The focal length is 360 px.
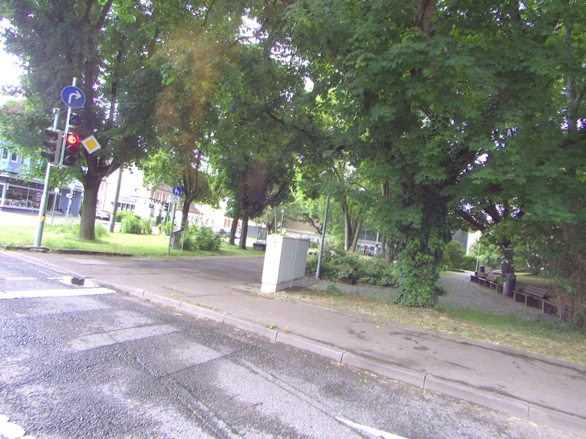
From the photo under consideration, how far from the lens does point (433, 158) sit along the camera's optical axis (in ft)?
20.3

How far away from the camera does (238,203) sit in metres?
27.4

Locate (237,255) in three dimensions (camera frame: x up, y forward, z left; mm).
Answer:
(-2097, 21610, 3331)

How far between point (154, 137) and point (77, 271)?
746cm

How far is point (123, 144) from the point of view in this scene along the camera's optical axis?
1410cm

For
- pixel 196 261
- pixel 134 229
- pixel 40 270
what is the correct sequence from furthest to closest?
pixel 134 229, pixel 196 261, pixel 40 270

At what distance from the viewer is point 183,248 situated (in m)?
19.3

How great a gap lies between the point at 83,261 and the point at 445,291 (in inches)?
539

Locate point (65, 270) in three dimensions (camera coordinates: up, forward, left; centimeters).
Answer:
(-112, 822, 514)

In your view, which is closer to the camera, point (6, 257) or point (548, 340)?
point (548, 340)

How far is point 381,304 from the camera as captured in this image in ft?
28.2

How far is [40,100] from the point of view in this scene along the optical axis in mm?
13696

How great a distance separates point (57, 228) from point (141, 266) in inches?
463

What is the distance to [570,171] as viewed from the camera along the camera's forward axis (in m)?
7.12

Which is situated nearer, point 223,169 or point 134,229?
point 223,169

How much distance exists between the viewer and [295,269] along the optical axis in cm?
947

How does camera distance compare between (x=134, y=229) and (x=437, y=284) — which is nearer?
(x=437, y=284)

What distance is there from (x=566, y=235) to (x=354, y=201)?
14.2 ft

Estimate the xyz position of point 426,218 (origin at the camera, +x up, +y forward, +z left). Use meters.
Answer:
(0.01, 8.27, -3.07)

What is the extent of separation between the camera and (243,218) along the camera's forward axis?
91.6 feet

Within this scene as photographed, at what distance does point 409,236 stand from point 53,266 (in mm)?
8433

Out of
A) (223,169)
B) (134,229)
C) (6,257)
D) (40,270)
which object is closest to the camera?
(40,270)

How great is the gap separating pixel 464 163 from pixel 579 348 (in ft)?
13.4
